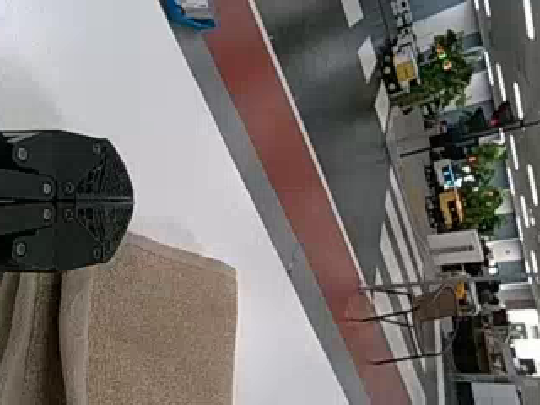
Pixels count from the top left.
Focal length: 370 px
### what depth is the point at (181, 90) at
0.366 m

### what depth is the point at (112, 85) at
0.290 m

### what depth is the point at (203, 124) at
0.387 m

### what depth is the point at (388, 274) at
4.545 m

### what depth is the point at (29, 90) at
0.230 m

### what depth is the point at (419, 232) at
7.256 m

